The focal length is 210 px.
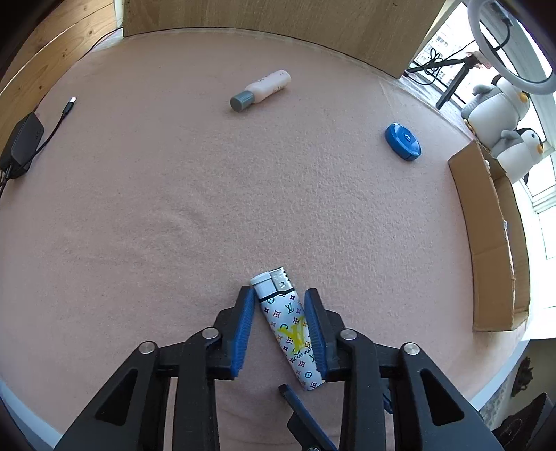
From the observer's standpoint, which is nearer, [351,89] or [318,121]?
[318,121]

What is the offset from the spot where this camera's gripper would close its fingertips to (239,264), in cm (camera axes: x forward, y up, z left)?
(0.0, 1.7, 2.4)

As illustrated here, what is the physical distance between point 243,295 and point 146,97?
0.209 meters

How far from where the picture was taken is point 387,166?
0.190 metres

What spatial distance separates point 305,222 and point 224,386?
0.406ft

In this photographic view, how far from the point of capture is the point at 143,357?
0.193 ft

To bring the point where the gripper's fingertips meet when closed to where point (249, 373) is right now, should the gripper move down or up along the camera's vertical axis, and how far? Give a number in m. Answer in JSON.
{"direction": "down", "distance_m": 0.051}

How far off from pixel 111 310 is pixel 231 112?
184mm

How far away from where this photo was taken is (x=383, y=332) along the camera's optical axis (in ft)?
0.460

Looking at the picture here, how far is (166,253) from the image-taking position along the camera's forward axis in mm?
122

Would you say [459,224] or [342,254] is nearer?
[342,254]

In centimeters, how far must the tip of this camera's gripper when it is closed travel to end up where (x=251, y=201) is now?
6.3

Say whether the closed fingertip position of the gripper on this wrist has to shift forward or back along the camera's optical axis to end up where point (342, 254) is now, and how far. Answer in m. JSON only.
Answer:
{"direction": "forward", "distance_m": 0.019}

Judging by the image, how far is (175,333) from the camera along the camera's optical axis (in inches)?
4.32

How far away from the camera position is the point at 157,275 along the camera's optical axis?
11.6 cm

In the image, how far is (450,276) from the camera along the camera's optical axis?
176mm

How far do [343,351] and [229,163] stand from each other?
139 millimetres

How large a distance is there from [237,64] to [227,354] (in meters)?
0.276

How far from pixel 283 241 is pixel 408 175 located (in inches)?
6.47

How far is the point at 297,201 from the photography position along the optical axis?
0.501ft

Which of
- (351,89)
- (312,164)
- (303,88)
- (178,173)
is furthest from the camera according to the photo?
(351,89)

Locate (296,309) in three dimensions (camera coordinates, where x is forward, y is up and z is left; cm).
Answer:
(12.2, -4.3, -1.0)

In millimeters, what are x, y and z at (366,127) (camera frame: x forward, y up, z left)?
(201, 122, -97)

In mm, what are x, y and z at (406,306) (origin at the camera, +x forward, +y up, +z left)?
(152, -59, -108)

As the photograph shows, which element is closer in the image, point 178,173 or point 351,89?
point 178,173

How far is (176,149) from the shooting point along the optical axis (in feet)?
0.466

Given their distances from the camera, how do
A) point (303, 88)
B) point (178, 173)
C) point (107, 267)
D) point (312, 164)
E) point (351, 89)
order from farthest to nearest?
point (351, 89)
point (303, 88)
point (312, 164)
point (178, 173)
point (107, 267)
